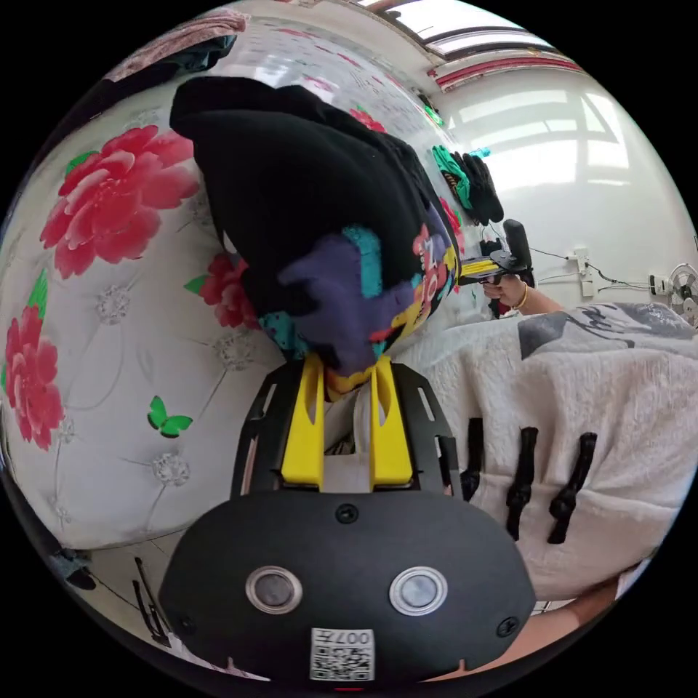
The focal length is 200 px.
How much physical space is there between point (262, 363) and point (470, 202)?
0.884m

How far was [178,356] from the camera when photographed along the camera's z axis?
121mm

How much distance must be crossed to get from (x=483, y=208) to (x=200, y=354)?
0.957 meters

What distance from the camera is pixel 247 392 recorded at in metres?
0.157

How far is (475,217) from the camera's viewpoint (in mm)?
645

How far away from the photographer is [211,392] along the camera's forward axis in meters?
0.137

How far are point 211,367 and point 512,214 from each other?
166.3cm

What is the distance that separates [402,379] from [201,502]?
0.198 m

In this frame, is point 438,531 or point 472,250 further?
point 472,250

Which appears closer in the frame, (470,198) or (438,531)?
(438,531)

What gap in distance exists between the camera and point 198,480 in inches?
4.77

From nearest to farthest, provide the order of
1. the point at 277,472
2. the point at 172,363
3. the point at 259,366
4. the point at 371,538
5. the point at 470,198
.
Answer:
the point at 371,538
the point at 277,472
the point at 172,363
the point at 259,366
the point at 470,198

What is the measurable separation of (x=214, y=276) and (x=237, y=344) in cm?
6.0

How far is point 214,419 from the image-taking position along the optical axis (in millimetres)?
137

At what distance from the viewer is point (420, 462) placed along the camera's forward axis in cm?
6.5

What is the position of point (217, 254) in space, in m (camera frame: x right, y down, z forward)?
(-0.114, -0.086, 0.137)

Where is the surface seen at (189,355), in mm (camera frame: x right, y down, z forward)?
(-124, -1, 127)

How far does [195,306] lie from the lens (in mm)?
129

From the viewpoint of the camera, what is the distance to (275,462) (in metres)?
0.063

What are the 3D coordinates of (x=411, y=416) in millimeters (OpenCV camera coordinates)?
(24, 25, 81)

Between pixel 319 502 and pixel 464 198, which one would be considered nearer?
pixel 319 502

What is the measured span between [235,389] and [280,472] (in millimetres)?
113

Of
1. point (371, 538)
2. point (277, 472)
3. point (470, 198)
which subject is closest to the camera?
point (371, 538)
